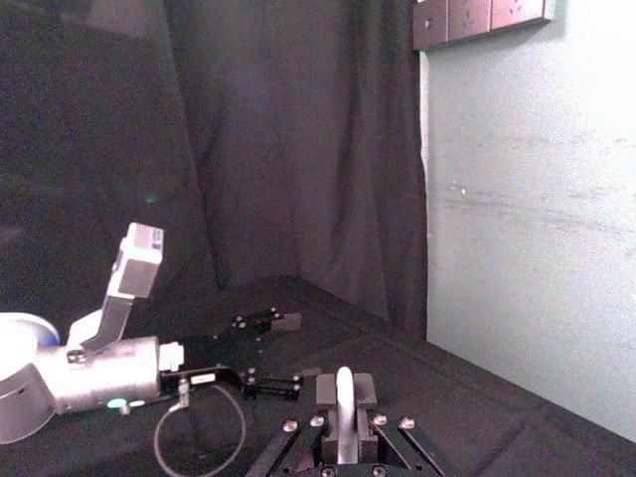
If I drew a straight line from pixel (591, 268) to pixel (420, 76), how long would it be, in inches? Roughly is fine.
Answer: approximately 20 in
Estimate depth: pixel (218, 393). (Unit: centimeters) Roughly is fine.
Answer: approximately 52 cm
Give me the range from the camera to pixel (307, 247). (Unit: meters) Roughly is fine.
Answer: approximately 0.92 m
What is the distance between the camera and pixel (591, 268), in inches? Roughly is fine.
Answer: approximately 26 in
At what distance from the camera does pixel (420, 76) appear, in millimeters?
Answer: approximately 847 mm
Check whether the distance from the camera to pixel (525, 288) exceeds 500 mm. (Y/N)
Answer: Y
